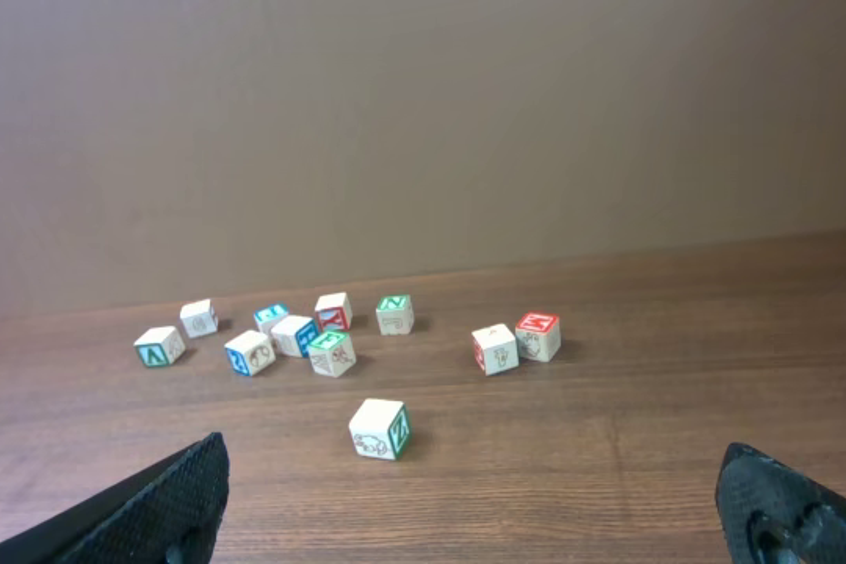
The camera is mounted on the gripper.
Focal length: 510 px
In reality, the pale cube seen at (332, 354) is 4.0cm wide.
